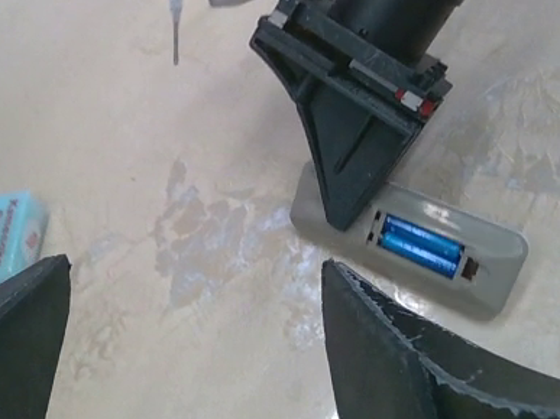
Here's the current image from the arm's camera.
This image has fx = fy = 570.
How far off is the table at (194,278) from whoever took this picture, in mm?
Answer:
It's 371mm away.
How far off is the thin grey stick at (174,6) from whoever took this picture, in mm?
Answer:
It's 509mm away.
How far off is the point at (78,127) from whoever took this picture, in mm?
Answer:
It's 462mm away.
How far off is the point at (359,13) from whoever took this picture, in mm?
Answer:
It's 279mm away.
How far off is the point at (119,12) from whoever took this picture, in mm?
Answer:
It's 526mm away.
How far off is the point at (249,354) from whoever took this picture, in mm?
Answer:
It's 338mm away.
